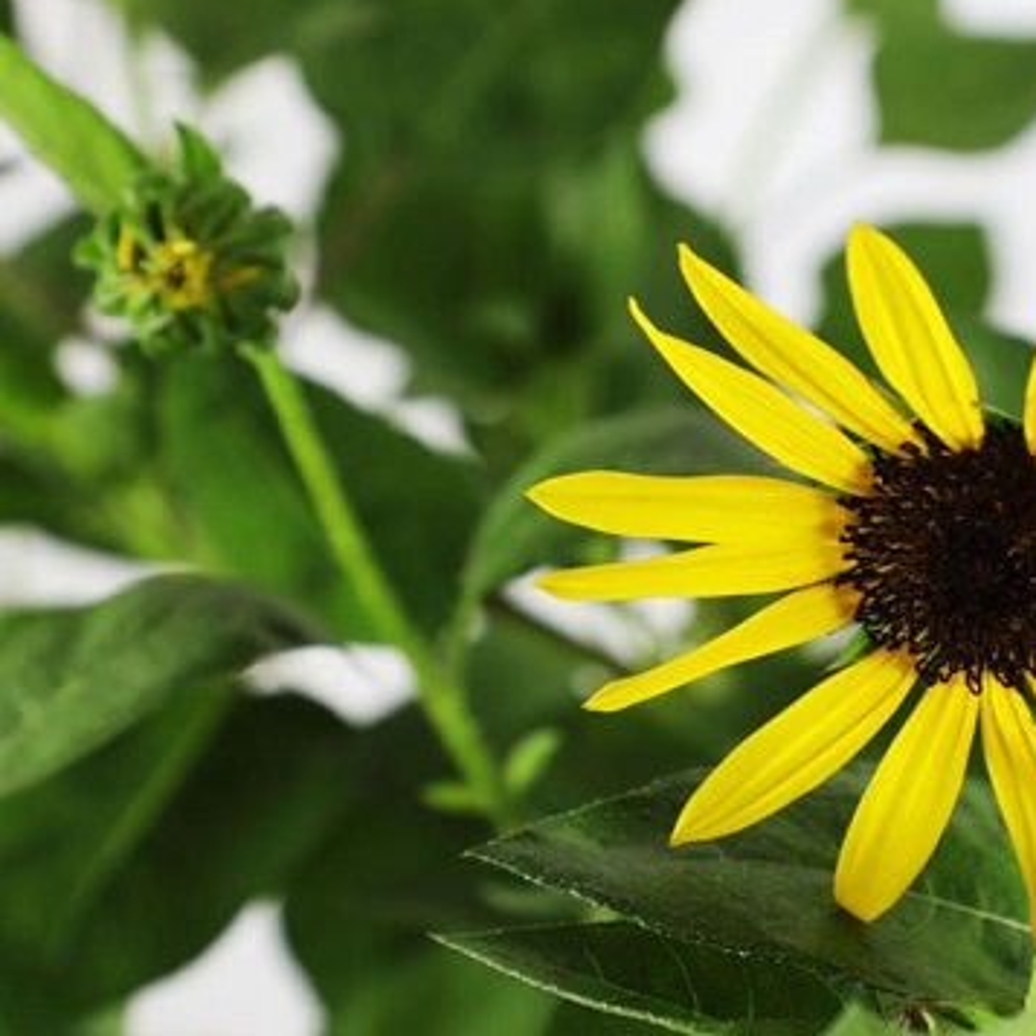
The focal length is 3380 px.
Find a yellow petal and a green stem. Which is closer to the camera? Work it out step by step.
Yellow petal: at (692, 506), depth ≈ 21.8 cm
Green stem: at (384, 596), depth ≈ 28.0 cm
Comparison: 21.8 < 28.0
Closer to the camera: yellow petal
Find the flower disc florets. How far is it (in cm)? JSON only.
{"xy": [985, 564], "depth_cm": 23.6}
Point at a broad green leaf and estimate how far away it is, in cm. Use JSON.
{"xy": [793, 889], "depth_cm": 21.9}
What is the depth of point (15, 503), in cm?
36.7
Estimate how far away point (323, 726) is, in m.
0.342
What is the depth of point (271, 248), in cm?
25.0
